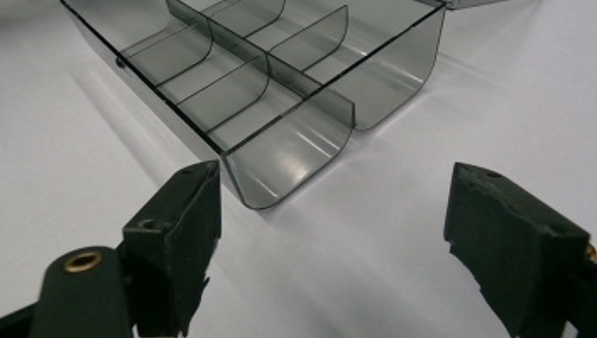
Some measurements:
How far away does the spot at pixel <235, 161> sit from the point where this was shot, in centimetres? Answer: 12.2
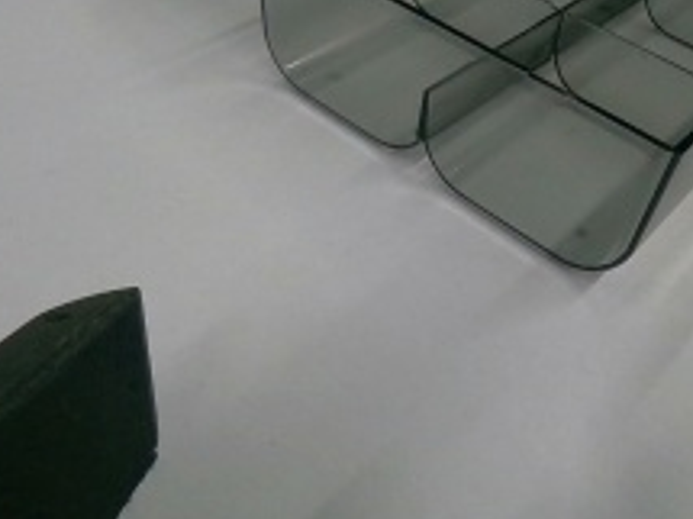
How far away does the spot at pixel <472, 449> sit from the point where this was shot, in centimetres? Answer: 13.9
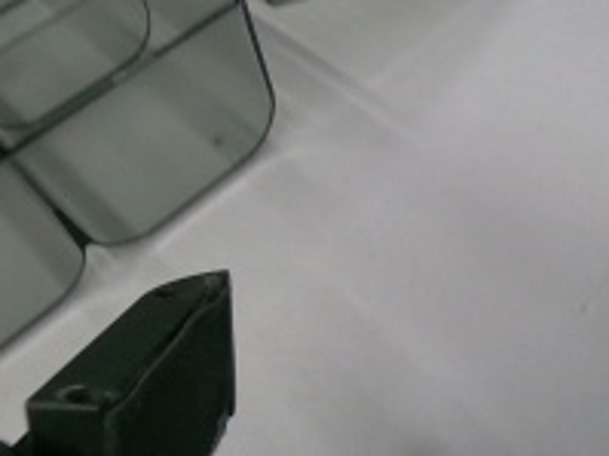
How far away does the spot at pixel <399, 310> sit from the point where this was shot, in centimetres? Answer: 15.4
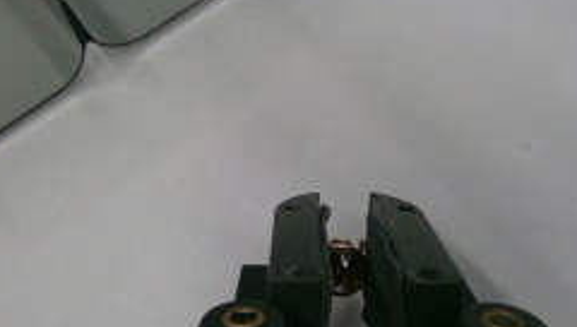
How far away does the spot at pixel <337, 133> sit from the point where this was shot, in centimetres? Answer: 13.8
